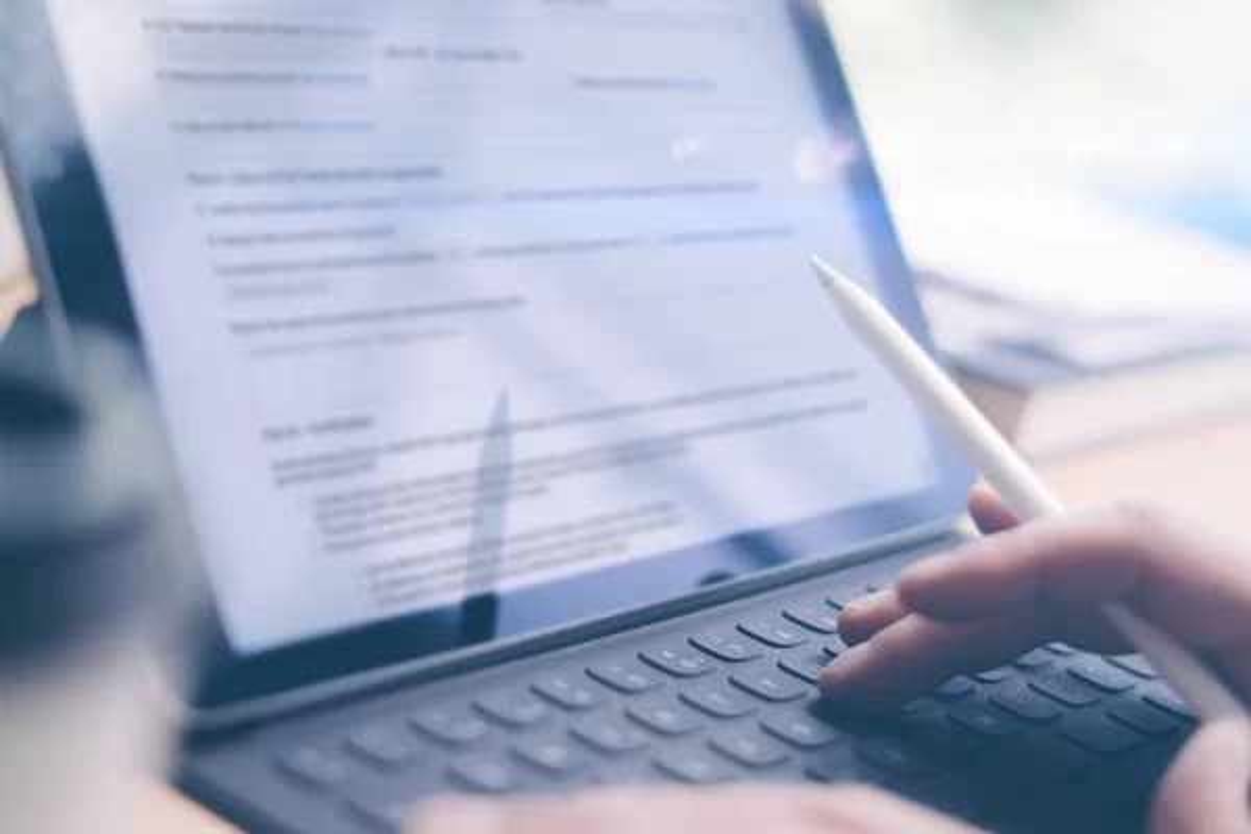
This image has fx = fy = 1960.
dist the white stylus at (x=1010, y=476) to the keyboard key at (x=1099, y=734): 6 cm
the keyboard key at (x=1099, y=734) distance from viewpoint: 41 cm
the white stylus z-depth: 43 cm
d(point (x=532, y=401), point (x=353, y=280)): 5 cm
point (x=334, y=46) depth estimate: 44 cm
